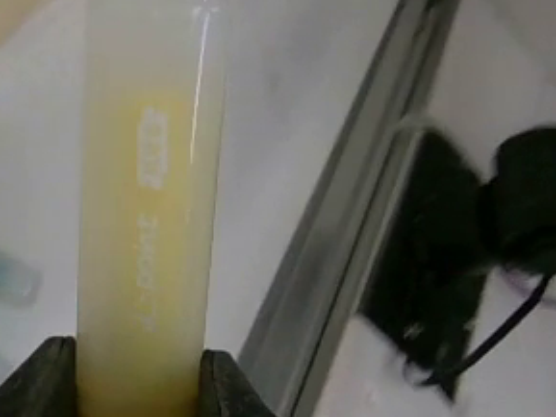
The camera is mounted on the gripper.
The depth at the point at (555, 216) is 485 mm.
The nearer to the camera, of the point at (555, 181) and the yellow stick @ (145, 214), is the yellow stick @ (145, 214).
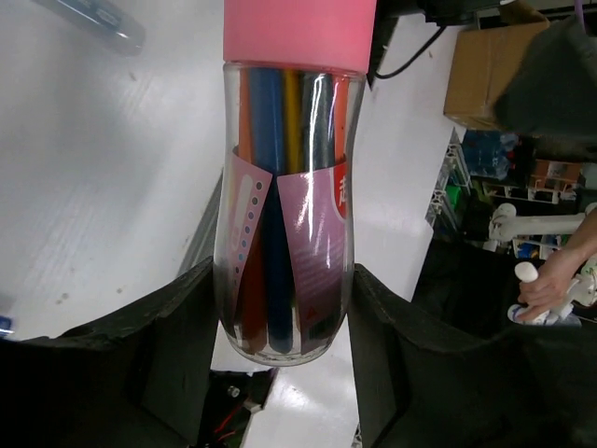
The depth at the point at (249, 115) is 101 mm.
The nearer to the camera, of the point at (458, 81) and the point at (235, 47), is the point at (235, 47).
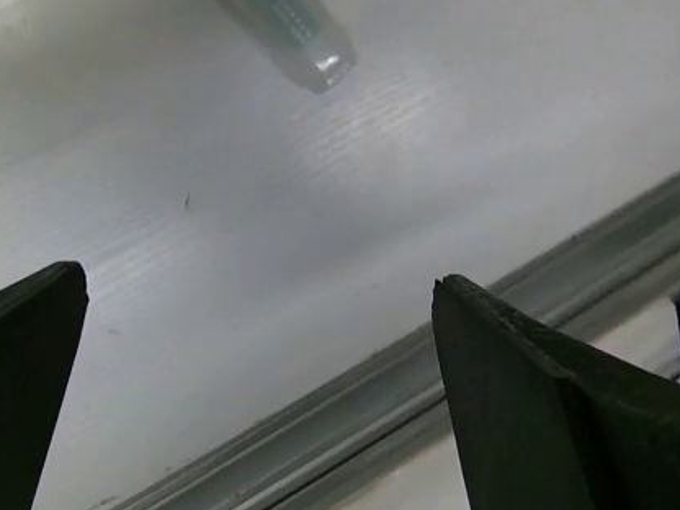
The depth at the point at (169, 340) is 255 mm.
The nearer to the camera, of the point at (487, 347) and the point at (36, 185), is the point at (487, 347).
